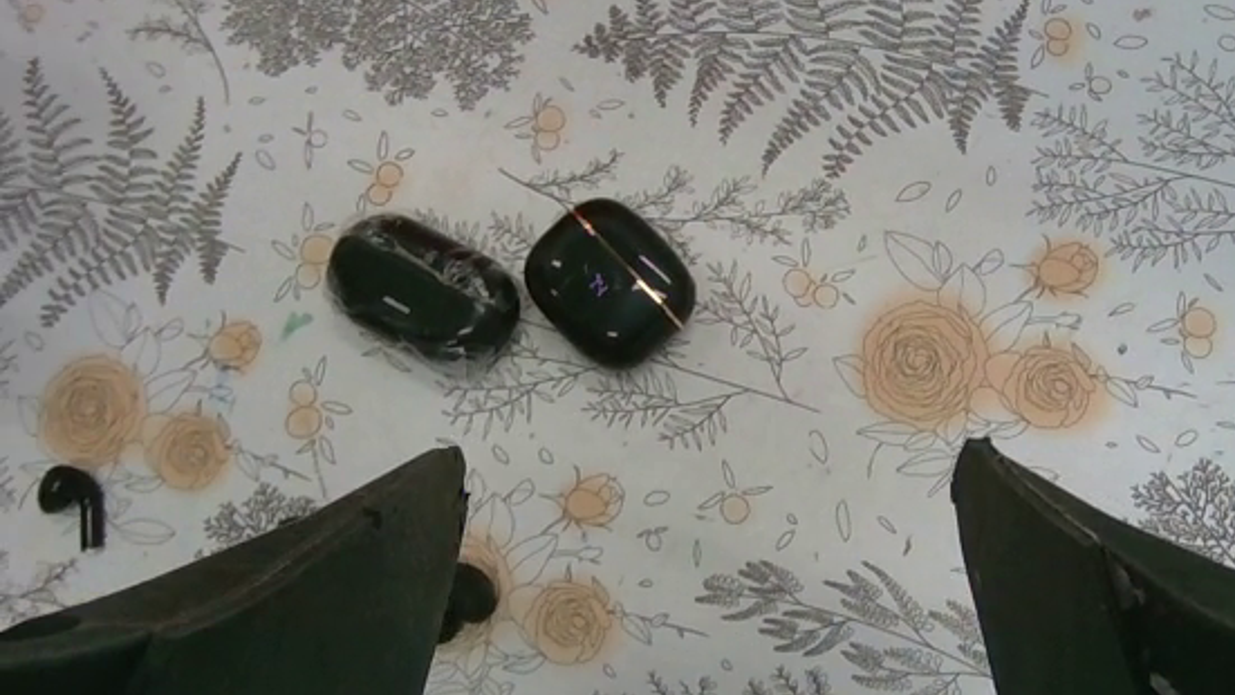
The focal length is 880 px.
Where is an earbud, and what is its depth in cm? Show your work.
Location: (68, 485)
Edges: (45, 474), (104, 529)
Apparent size = √((104 - 45)² + (529 - 474)²) = 81 px
Actual size ≈ 2.6 cm
Depth = focal length × actual size / apparent size = 880 × 2.6 / 81 = 28.2 cm
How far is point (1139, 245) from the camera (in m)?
0.286
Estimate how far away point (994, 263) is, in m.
0.289
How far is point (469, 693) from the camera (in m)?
0.283
